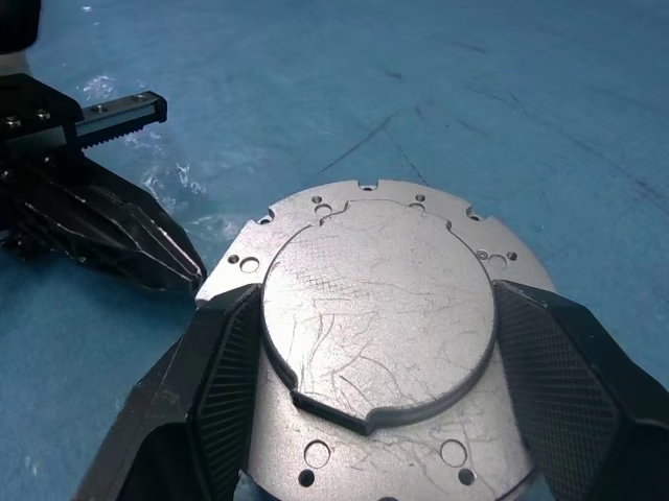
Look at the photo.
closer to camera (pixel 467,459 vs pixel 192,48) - Pixel 467,459
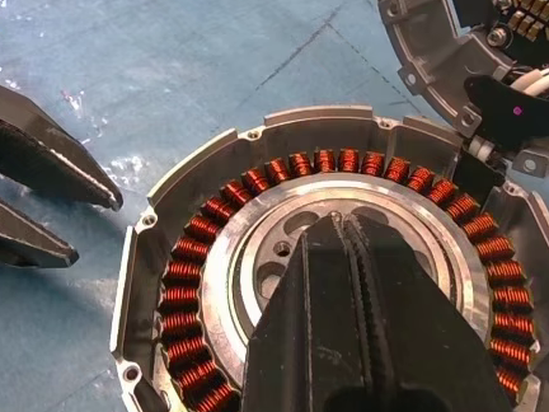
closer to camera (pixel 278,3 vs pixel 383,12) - Pixel 383,12
